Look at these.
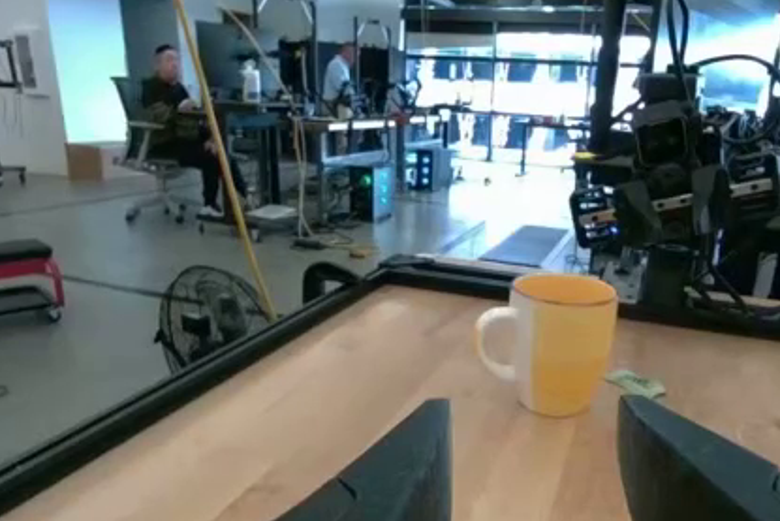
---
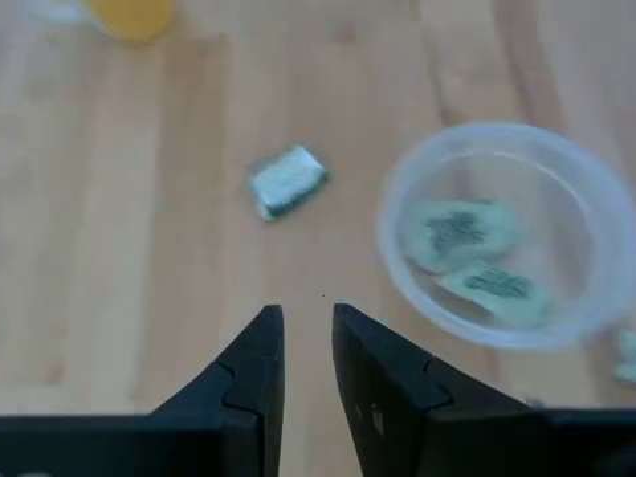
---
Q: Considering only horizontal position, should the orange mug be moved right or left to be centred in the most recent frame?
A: right
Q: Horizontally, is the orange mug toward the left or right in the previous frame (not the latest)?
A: right
